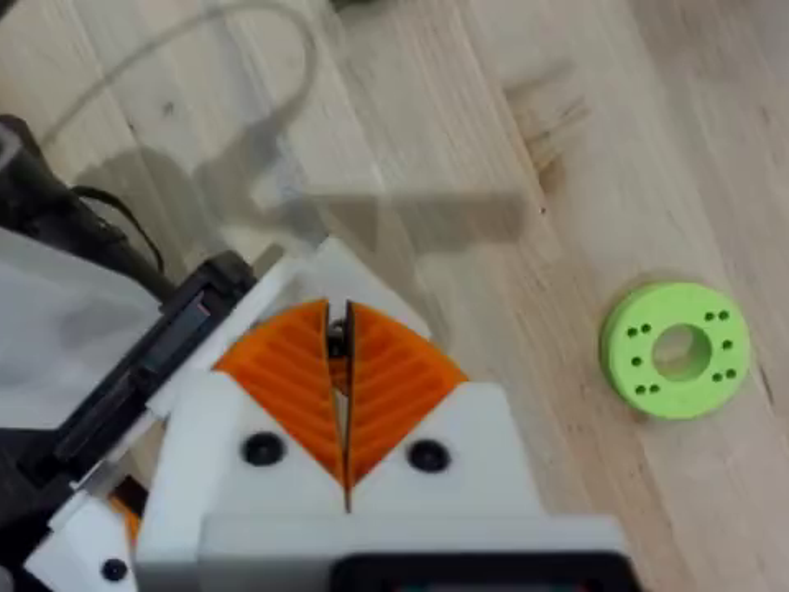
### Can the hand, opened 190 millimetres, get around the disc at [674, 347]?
Yes

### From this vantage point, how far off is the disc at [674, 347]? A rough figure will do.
0.40 metres

